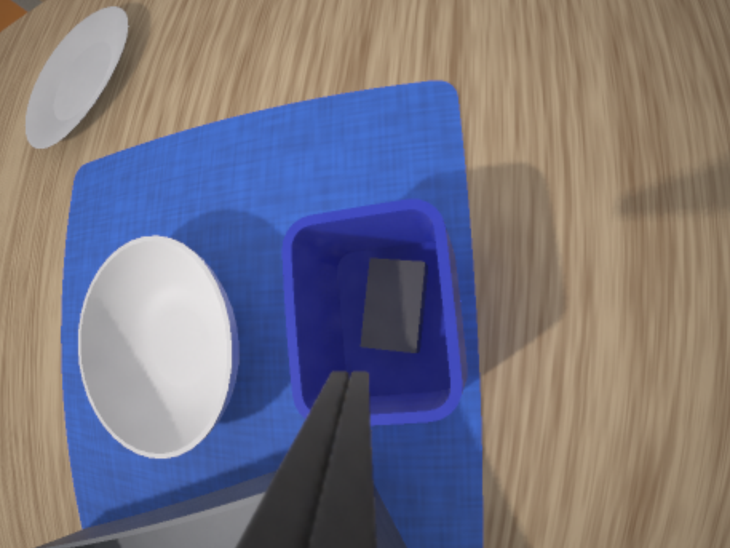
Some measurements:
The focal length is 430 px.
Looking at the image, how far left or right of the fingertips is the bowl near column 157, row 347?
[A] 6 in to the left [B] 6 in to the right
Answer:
[A]
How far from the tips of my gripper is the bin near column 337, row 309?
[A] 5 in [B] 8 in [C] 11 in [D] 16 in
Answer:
[A]
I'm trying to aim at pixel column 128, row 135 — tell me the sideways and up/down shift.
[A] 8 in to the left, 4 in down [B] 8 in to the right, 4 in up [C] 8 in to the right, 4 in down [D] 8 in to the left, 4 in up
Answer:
[D]
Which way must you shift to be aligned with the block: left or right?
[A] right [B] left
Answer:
[A]
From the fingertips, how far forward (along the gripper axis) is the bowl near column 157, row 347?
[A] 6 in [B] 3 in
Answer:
[A]
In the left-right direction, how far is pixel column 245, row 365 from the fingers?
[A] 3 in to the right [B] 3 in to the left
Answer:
[B]
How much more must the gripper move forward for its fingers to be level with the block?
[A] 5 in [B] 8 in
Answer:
[A]
